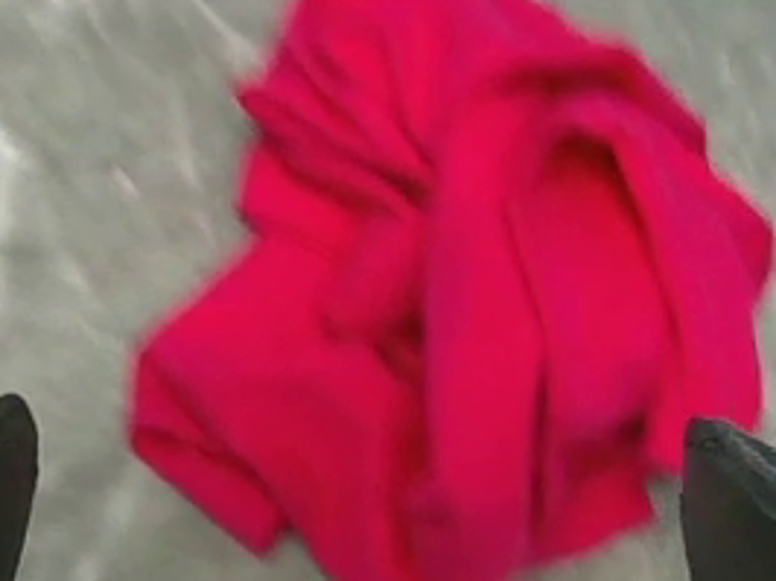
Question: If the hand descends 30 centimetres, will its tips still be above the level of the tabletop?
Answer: no

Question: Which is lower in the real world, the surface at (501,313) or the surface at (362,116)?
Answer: The surface at (362,116) is lower.

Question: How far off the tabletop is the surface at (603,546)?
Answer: Its height is 0.0 centimetres.

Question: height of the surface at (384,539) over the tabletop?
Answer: Its height is 4.0 centimetres.

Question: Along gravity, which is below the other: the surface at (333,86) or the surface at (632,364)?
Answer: It's the surface at (333,86).

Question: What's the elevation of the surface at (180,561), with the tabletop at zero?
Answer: It's 0.0 centimetres up.

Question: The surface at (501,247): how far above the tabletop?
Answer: Its height is 9.2 centimetres.

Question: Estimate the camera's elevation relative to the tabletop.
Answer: The camera is at 35.4 centimetres.

